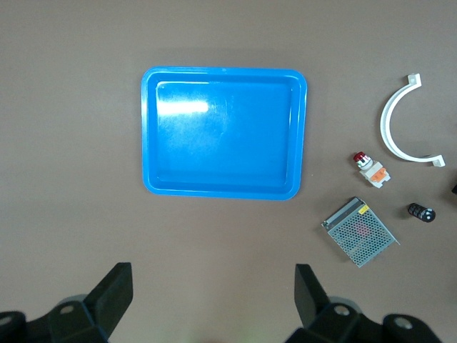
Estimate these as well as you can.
Using the camera axes x forward, y right, z up, what are the x, y, z coordinates of the capacitor in centimeters?
(56.0, 38.8, -7.8)

